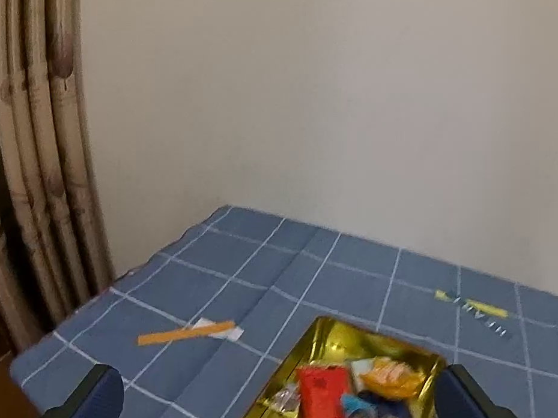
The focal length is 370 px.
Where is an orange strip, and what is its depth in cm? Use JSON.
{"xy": [224, 325], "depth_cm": 51.1}
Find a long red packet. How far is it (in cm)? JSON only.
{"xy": [321, 384], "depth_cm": 38.9}
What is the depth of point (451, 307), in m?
0.56
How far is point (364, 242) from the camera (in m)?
0.72
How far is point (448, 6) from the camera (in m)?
0.45
